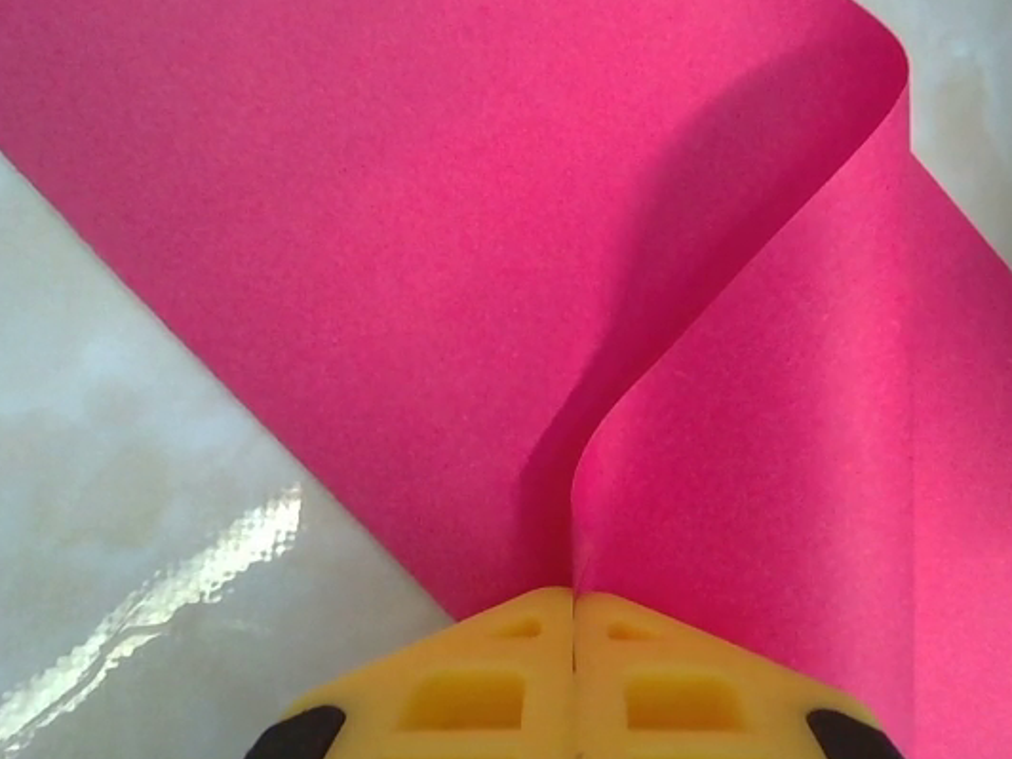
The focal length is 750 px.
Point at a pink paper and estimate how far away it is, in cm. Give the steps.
Position in the image: (529, 196)
Opposite edges: (352, 509), (859, 9)
Span in pixels = √((859 - 352)² + (509 - 9)²) = 712 px
Real span ≈ 10.2 cm
Distance from the camera = focal length × real span / span in pixels = 750 × 10.2 / 712 = 10.7 cm
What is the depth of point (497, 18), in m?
0.099
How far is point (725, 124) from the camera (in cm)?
10.6
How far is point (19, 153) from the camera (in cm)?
8.6
